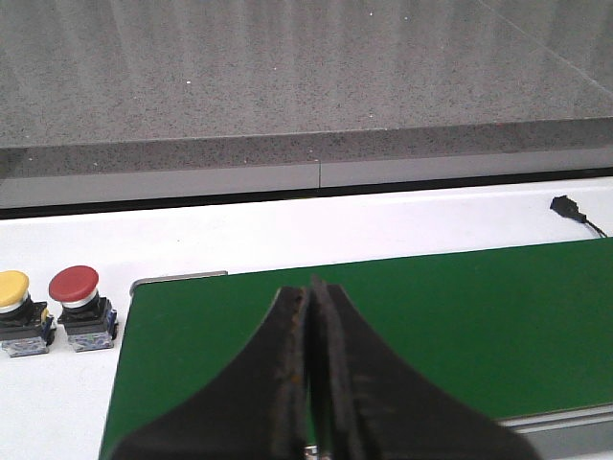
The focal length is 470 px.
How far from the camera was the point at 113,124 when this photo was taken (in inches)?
21.60

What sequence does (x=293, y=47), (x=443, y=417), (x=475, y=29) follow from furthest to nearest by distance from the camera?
(x=475, y=29) > (x=293, y=47) > (x=443, y=417)

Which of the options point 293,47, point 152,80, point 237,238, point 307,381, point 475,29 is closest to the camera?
point 307,381

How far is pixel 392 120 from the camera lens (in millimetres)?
555

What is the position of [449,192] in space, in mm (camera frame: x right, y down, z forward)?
(183, -21, 605)

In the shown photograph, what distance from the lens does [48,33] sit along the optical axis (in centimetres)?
78.9

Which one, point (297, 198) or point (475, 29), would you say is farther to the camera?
point (475, 29)

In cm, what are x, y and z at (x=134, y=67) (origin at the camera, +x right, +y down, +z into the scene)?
(-24.7, -20.1, 67.5)

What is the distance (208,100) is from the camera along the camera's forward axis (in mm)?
597

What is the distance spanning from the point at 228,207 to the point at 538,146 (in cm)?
38.8

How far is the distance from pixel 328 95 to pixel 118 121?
258 millimetres

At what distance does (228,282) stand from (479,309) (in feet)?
0.668

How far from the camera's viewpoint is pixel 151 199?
58.5 centimetres

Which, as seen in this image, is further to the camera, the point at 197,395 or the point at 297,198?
the point at 297,198

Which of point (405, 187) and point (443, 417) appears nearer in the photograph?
point (443, 417)

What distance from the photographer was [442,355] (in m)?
0.339

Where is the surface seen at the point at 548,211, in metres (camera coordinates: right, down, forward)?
(0.292, 0.003, 0.573)

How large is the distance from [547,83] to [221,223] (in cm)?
46.4

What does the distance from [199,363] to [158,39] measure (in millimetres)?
597

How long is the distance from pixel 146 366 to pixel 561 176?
56.1 cm

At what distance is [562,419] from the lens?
306 millimetres

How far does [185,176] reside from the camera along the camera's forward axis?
0.564 m

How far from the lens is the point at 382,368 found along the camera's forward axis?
7.7 cm
